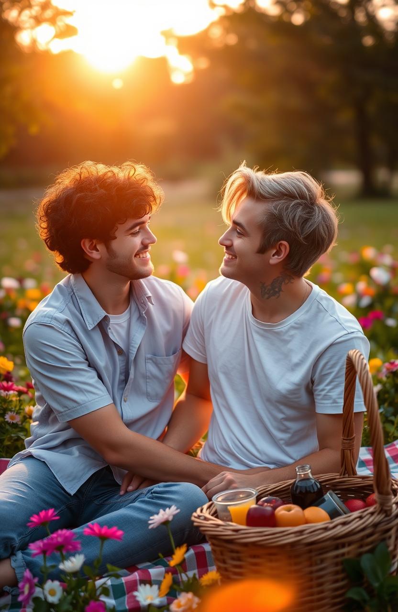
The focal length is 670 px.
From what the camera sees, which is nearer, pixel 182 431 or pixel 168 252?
pixel 182 431

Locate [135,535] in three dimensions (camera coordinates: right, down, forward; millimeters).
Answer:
(-261, 938, 2744)

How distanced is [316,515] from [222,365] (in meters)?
1.06

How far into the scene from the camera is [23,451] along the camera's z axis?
10.3 ft

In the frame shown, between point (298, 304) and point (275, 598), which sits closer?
point (275, 598)

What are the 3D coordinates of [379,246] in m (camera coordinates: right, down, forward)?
(3.50, -1.15, 13.03)

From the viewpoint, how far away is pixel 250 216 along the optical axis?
10.2 ft

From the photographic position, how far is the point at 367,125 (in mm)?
27438

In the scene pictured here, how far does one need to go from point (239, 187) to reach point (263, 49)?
24.7 metres

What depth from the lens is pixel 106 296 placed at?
10.6 ft

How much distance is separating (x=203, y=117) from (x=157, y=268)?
38626mm

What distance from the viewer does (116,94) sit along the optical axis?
25.5 ft

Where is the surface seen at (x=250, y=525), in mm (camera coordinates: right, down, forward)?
(180, 764, 2336)

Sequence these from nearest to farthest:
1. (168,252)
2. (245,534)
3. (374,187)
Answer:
(245,534) < (168,252) < (374,187)

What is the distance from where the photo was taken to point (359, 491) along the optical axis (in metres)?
2.71

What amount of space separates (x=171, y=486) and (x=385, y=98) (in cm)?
2576

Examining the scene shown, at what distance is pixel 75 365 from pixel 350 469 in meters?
1.25

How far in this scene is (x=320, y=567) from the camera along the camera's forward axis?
221cm

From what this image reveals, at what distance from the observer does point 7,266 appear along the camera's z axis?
465 inches

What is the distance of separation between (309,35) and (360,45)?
1.88 m

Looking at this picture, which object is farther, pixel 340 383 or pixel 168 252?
pixel 168 252

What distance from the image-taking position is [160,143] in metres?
39.5

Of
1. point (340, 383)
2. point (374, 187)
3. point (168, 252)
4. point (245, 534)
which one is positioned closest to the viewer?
point (245, 534)
